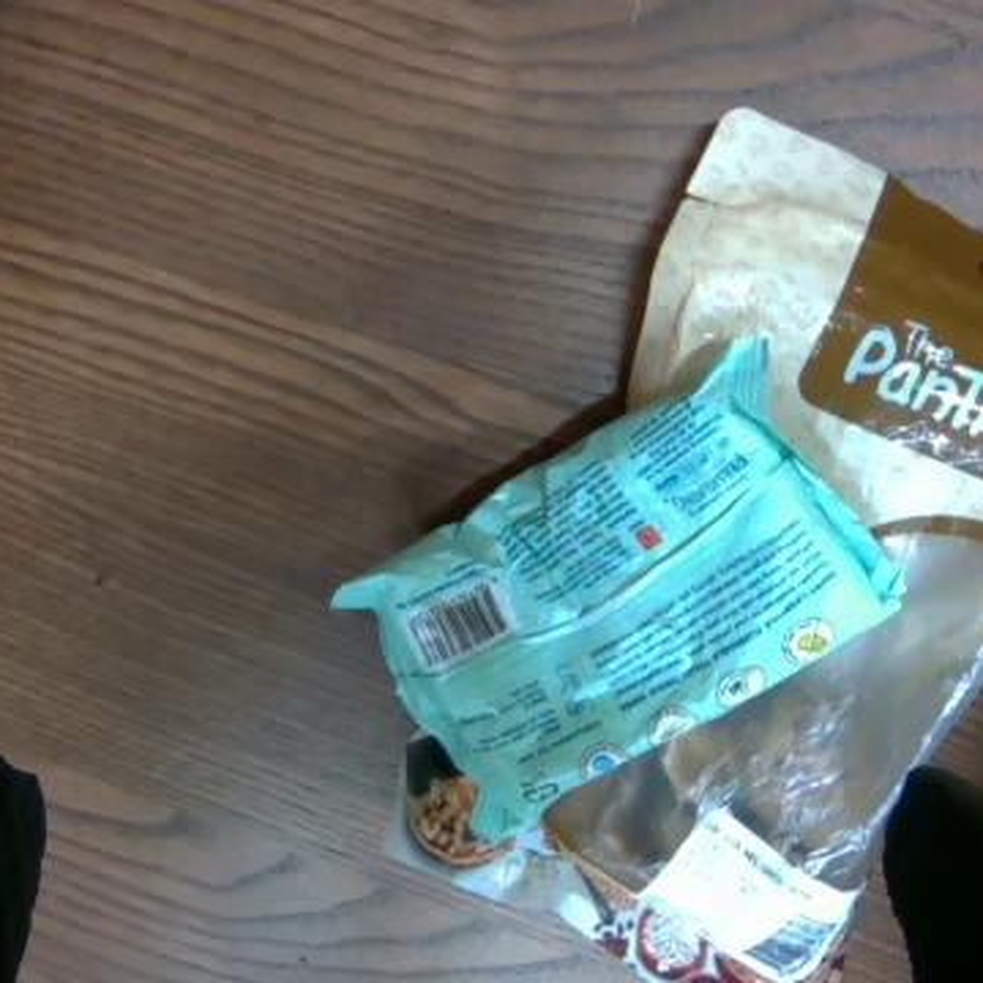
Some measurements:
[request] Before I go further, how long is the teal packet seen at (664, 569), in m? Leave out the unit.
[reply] 0.114
